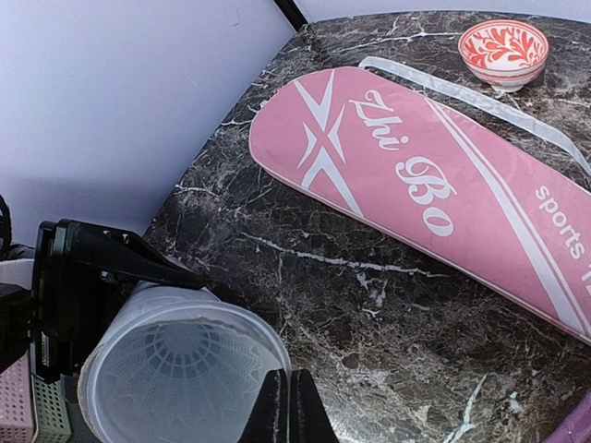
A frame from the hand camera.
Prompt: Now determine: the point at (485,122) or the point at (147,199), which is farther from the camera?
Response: the point at (147,199)

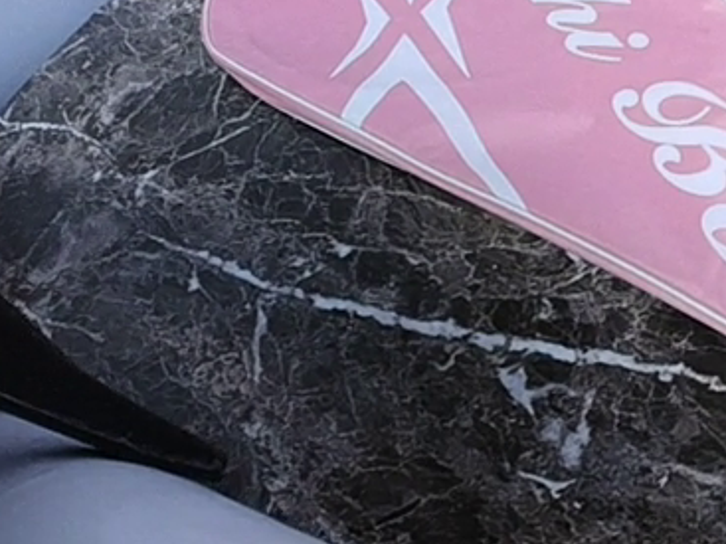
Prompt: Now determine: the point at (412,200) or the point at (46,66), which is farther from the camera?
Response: the point at (46,66)

